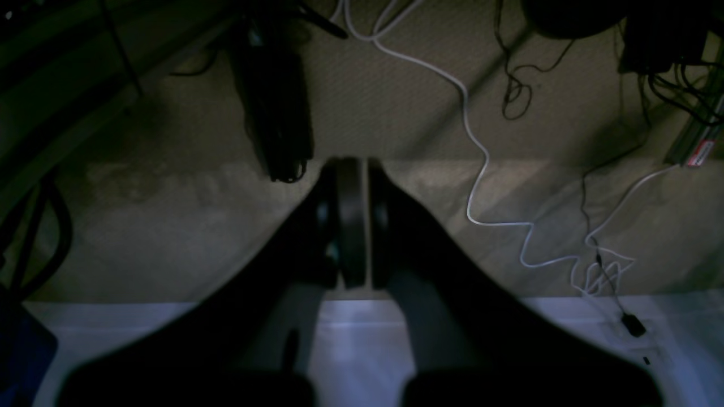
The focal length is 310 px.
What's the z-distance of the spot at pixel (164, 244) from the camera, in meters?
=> 0.920 meters.
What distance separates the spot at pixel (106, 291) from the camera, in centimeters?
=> 104.1 centimeters or so.
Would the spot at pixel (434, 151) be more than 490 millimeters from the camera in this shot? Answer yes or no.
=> yes
